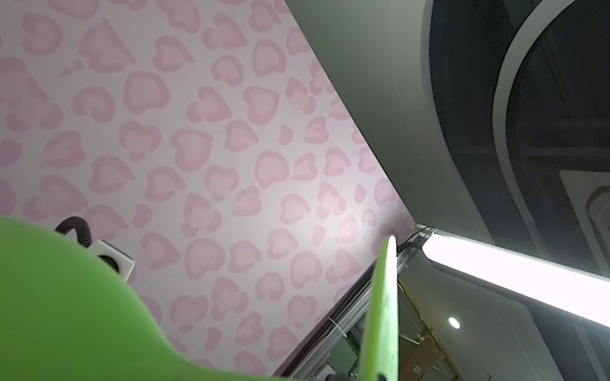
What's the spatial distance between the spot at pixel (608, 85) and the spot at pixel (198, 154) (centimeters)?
200.5
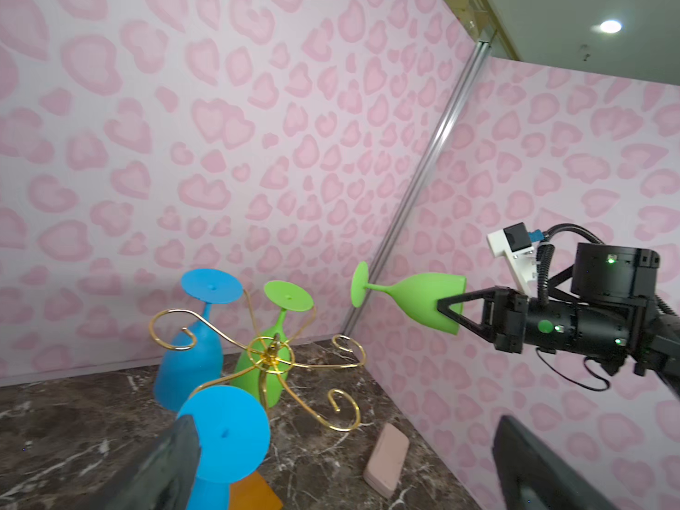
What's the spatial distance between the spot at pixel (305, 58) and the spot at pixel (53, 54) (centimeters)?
39.3
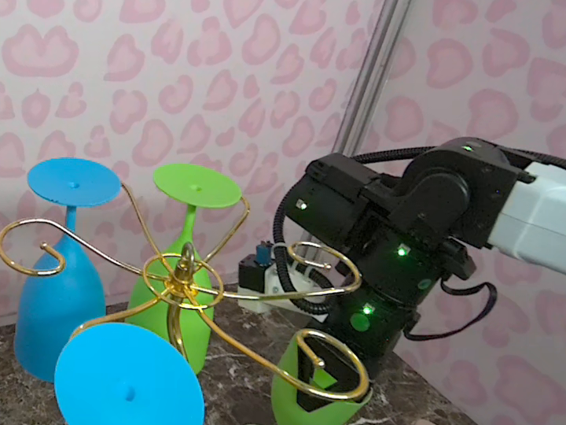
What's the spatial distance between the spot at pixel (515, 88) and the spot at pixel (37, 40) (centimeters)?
67.6
